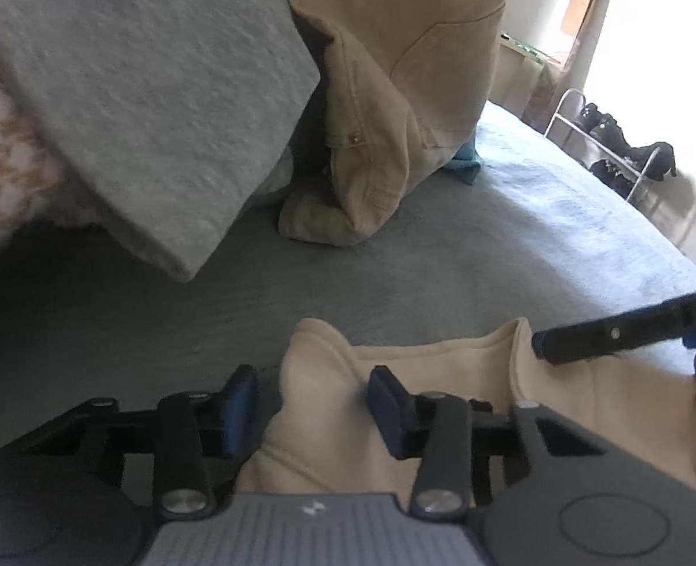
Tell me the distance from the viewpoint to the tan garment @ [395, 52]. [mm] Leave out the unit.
194
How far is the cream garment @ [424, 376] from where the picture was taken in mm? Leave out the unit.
169
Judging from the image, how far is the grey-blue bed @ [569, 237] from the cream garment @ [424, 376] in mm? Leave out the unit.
299
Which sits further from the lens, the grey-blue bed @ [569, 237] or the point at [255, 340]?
grey-blue bed @ [569, 237]
